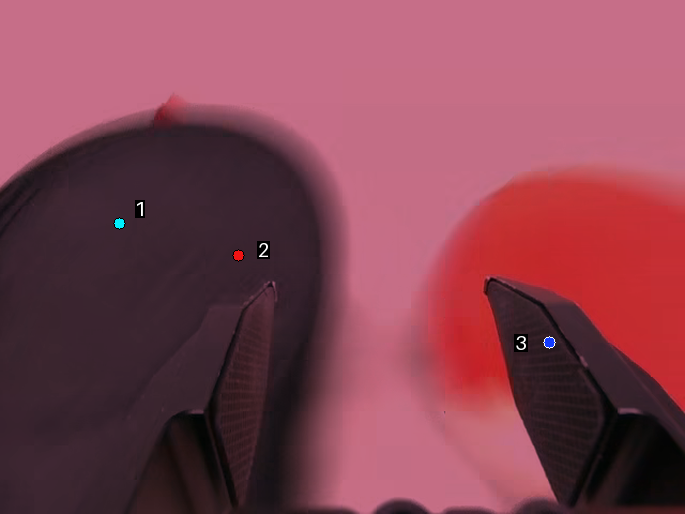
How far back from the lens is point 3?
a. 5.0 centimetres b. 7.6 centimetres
b
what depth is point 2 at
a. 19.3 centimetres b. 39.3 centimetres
a
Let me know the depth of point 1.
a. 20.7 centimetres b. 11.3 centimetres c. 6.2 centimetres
a
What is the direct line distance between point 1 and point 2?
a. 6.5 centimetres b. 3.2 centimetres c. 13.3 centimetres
a
